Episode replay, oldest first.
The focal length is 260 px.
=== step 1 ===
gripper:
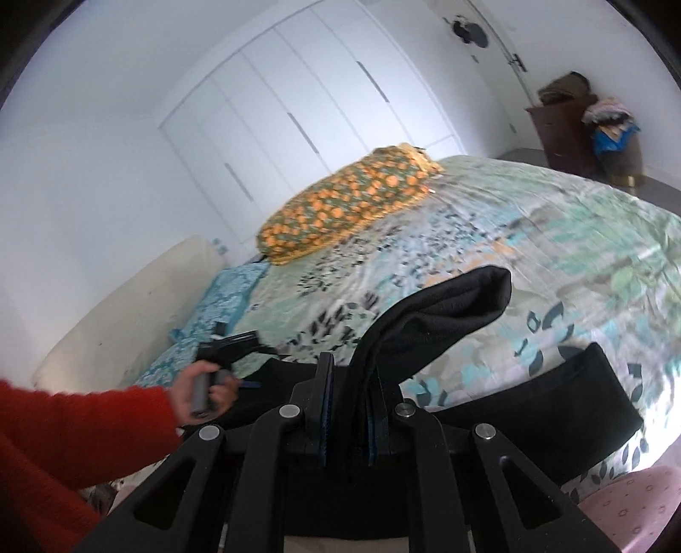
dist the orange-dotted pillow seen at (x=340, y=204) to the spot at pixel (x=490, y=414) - 104 centimetres
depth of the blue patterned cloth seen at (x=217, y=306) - 124 centimetres
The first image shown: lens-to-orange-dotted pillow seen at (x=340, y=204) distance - 112 centimetres
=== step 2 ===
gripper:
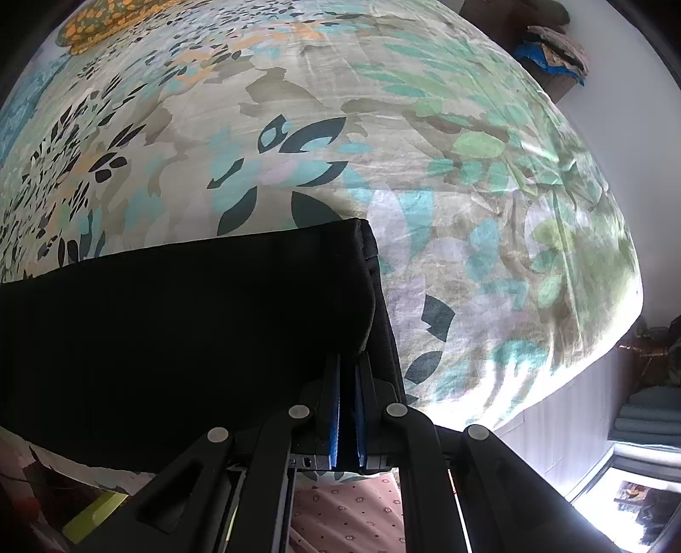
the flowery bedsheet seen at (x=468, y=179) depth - 17 centimetres
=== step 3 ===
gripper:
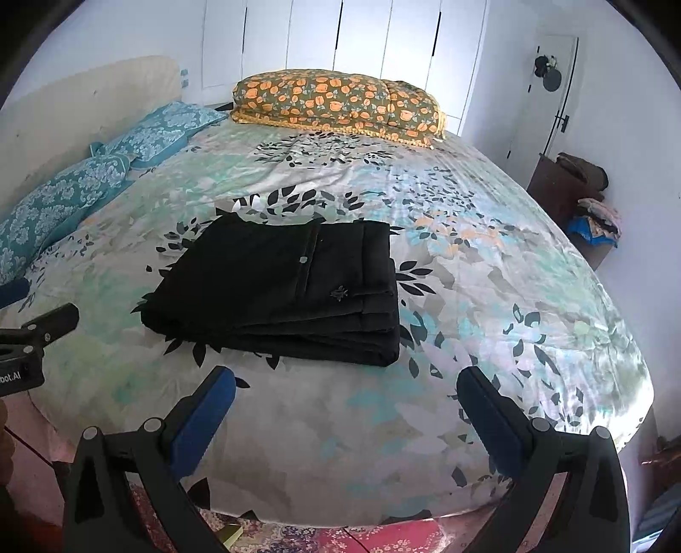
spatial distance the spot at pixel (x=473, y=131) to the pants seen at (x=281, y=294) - 286 centimetres
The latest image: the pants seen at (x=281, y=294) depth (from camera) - 29 centimetres
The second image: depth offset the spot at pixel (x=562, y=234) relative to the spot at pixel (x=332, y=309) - 4 centimetres
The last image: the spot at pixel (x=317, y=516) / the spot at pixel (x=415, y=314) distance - 27 centimetres
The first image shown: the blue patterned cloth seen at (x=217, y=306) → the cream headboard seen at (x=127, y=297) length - 52 centimetres
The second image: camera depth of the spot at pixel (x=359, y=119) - 18 centimetres
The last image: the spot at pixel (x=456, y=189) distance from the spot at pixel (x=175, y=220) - 72 centimetres
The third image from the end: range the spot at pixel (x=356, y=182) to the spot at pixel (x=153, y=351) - 126 centimetres
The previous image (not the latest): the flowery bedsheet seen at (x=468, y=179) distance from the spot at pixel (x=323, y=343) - 16 centimetres
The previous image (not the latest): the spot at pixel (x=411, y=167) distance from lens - 17 centimetres
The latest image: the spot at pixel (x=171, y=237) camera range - 42 centimetres
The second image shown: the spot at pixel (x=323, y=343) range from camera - 13 centimetres
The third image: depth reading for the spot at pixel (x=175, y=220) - 46 centimetres
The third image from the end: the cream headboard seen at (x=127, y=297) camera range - 101 centimetres
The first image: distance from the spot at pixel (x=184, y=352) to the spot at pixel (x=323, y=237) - 84 centimetres
